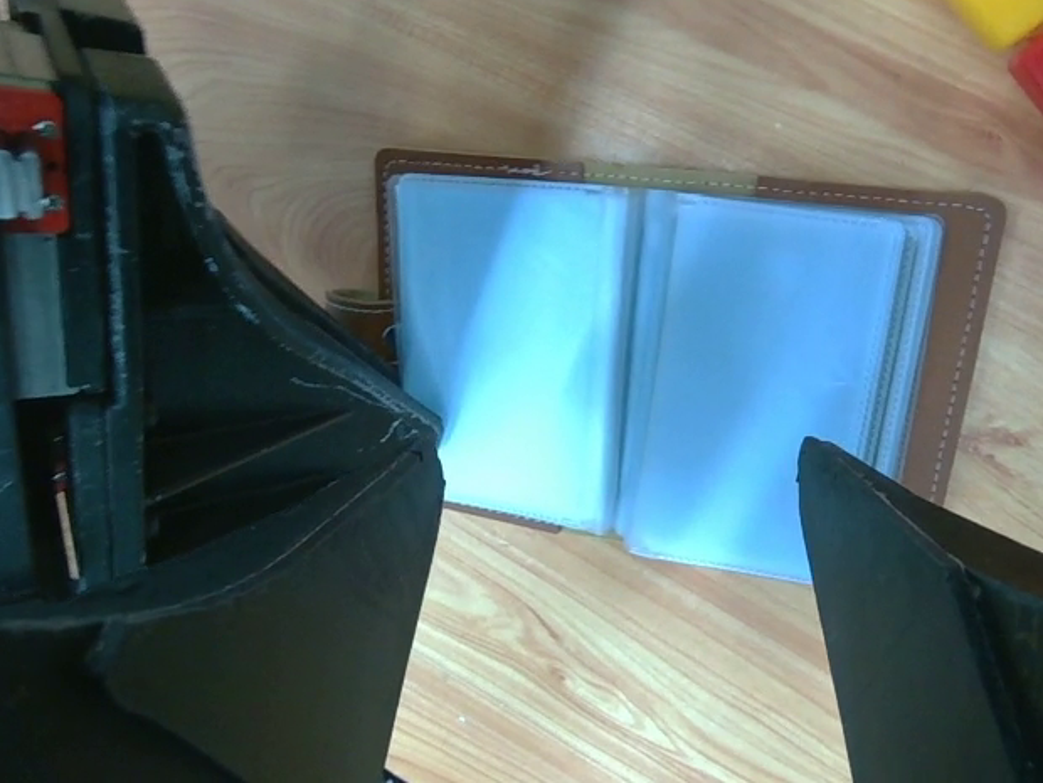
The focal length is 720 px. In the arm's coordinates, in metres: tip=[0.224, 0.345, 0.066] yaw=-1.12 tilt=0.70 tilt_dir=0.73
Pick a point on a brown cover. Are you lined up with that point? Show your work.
Brown cover: at (969, 211)
Spot straight below the gripper: (633, 411)
Error right in the image ≈ 0.079 m
Error up in the image ≈ 0.049 m
Image right, in the arm's axes = (cos(yaw), sin(yaw)) = (cos(-1.12), sin(-1.12)) = (0.436, -0.900)
Image up, in the arm's axes = (-sin(yaw), cos(yaw)) = (0.900, 0.436)
Move = error right · image right + error up · image up = 0.079 · (0.436, -0.900) + 0.049 · (0.900, 0.436) = (0.079, -0.050) m
Target = tip + move = (0.224, 0.345) + (0.079, -0.050) = (0.303, 0.295) m
Distance to move = √(0.079² + (-0.050)²) = 0.093 m
Lined up (within 0.02 m)? 0.093 ≥ 0.02, so no
